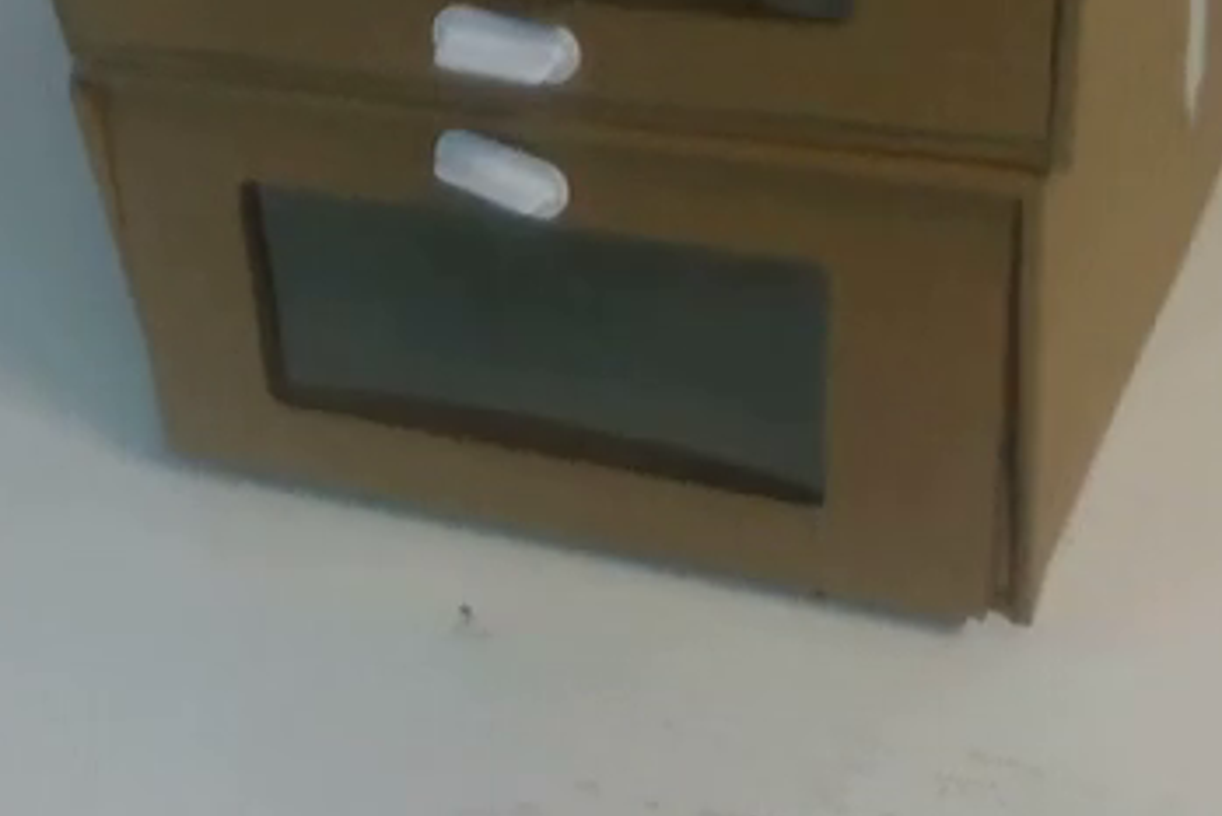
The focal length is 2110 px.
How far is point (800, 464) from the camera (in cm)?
55.6
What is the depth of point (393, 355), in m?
0.60
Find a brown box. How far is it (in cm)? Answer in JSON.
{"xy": [922, 201], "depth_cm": 47.6}
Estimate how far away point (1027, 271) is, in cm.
47.4
